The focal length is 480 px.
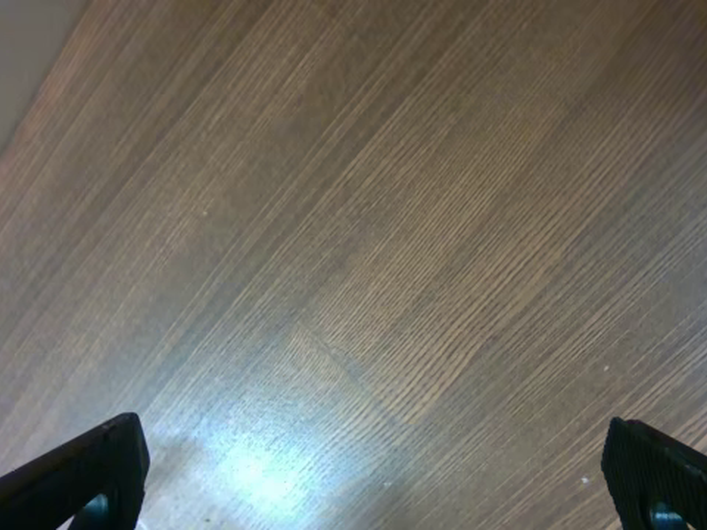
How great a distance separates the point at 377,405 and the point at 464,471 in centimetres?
6.7

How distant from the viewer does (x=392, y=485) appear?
1.007ft

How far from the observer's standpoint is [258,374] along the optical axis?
33.7 centimetres

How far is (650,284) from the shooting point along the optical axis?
0.257m

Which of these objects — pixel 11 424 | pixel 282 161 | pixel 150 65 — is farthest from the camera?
pixel 11 424

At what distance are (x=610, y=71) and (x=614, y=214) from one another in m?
0.082

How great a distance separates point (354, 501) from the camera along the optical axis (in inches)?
12.42

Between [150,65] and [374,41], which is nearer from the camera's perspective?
[374,41]

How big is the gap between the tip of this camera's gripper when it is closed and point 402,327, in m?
0.210

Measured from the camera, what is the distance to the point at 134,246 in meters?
0.369

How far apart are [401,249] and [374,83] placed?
10.9 cm

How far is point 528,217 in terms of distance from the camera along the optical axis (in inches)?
10.94

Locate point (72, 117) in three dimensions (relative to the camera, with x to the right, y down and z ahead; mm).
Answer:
(-218, -116, 386)

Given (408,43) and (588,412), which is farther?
(408,43)

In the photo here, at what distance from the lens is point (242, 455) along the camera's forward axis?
1.122 feet

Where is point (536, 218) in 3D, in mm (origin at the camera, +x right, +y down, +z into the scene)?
(109, -28, 276)

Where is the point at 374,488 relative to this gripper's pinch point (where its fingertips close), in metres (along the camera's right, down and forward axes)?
(0.008, 0.111, 0.216)

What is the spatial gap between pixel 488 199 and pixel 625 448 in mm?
216

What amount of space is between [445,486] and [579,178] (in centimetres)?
20.5

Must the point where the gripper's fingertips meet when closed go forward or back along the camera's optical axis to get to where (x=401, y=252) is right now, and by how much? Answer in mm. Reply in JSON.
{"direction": "forward", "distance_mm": 208}

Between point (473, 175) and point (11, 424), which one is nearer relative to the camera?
point (473, 175)

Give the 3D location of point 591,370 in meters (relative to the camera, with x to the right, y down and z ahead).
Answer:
(0.138, 0.061, 0.268)

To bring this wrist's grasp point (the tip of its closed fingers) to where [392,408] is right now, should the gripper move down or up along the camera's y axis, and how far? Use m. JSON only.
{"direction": "down", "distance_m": 0.058}

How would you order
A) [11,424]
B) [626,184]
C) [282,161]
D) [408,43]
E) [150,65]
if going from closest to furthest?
[626,184]
[408,43]
[282,161]
[150,65]
[11,424]

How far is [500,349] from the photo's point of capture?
0.933 feet

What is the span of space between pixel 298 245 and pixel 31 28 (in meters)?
0.249

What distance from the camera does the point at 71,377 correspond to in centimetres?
39.0
